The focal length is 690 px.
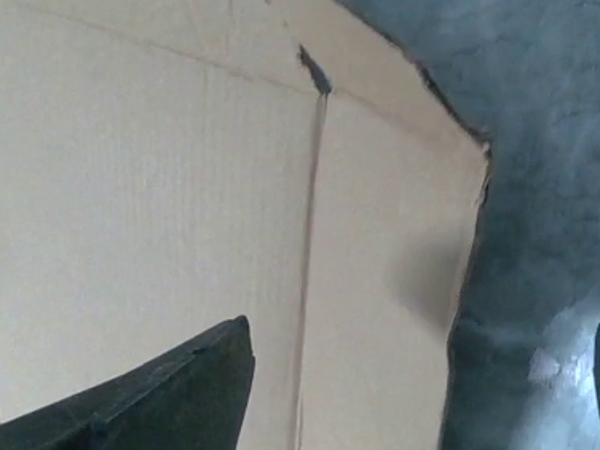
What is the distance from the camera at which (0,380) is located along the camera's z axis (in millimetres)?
327

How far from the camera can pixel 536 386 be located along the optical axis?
161 millimetres

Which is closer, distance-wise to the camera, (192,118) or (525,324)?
(525,324)

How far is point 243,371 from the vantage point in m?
0.15

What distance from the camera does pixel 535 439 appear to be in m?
0.16

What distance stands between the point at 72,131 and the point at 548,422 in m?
0.17

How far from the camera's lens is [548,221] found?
0.15 metres

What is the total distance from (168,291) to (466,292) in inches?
3.84

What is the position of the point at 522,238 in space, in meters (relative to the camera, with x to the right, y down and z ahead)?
(0.054, 0.003, 0.161)

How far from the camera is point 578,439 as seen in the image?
0.15 m

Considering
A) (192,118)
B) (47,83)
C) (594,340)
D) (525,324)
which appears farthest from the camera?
(47,83)

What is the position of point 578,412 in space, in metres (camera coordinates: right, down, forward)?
(0.064, 0.044, 0.151)

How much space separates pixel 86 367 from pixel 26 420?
7.10 inches

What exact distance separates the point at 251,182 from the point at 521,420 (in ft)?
0.31

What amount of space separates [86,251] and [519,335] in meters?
0.15

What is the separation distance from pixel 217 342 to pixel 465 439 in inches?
3.39

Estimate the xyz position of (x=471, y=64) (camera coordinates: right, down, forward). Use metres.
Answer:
(0.043, -0.041, 0.172)

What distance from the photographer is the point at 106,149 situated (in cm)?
22.7

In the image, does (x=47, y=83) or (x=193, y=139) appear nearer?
(x=193, y=139)

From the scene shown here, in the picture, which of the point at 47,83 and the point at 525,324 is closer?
the point at 525,324

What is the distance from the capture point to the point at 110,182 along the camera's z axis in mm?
230

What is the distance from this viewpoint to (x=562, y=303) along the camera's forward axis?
153 millimetres

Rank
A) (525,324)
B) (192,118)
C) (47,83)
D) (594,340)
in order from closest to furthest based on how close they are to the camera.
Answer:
1. (594,340)
2. (525,324)
3. (192,118)
4. (47,83)
